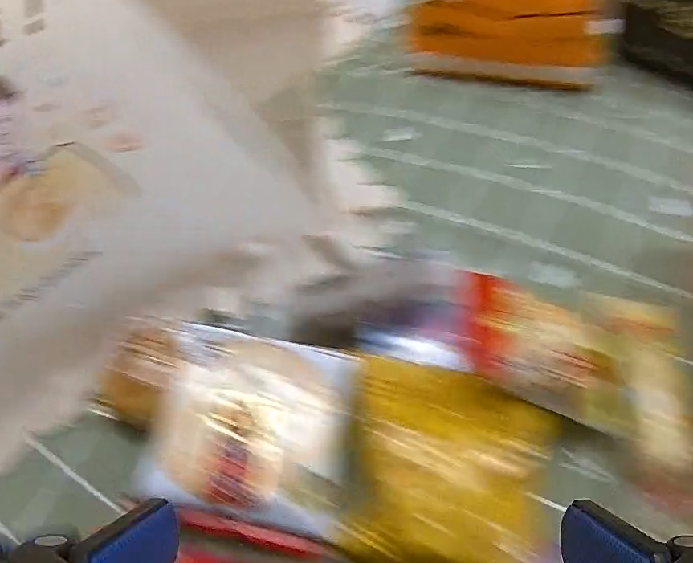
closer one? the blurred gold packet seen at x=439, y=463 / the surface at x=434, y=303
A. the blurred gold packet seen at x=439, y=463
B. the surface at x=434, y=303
A
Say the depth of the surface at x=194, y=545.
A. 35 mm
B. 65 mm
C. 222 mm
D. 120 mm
C
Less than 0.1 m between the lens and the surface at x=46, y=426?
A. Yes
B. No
B
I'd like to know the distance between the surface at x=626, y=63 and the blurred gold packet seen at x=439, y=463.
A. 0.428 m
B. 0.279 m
A
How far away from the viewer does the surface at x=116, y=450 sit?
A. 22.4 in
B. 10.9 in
B
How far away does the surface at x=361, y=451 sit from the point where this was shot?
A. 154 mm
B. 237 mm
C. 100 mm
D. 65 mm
B
